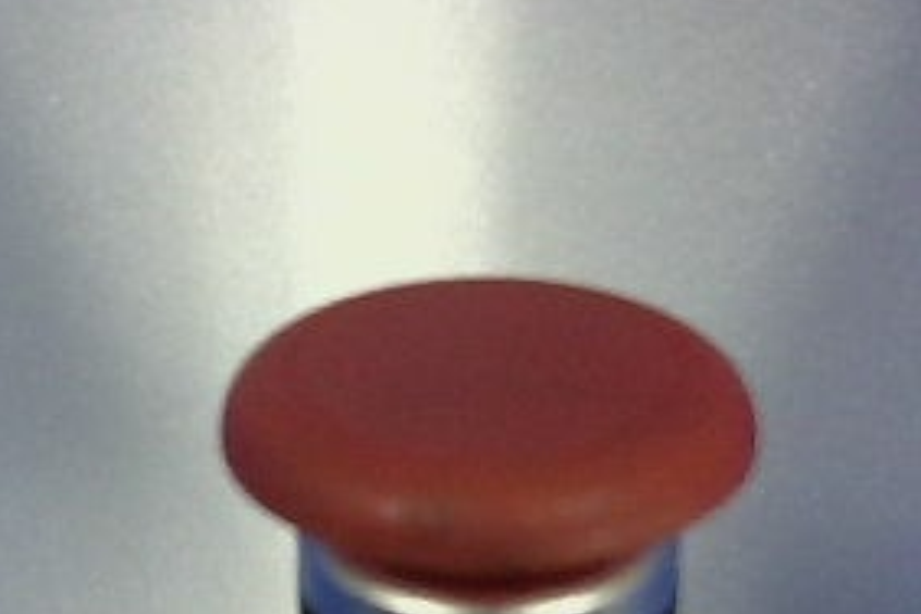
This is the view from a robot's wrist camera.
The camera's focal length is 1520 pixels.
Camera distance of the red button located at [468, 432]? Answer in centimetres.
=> approximately 12.4 cm
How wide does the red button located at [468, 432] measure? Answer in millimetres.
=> approximately 45 mm
